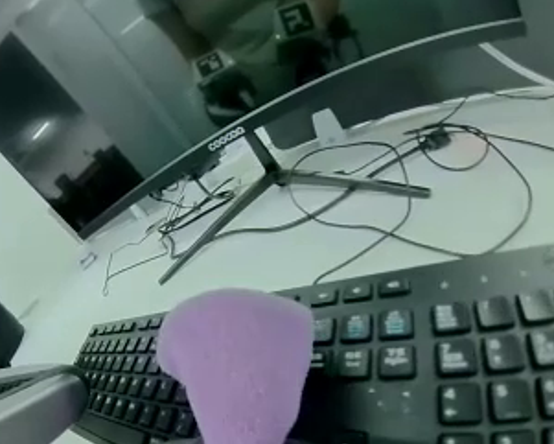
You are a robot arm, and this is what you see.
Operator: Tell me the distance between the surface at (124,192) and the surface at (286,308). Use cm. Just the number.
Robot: 33.1
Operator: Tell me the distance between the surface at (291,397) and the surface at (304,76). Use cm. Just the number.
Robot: 26.8
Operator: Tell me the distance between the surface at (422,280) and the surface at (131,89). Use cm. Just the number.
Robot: 31.9
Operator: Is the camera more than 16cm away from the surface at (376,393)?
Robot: no
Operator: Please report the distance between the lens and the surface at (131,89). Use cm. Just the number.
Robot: 27.8
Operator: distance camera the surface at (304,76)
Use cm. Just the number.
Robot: 26.4
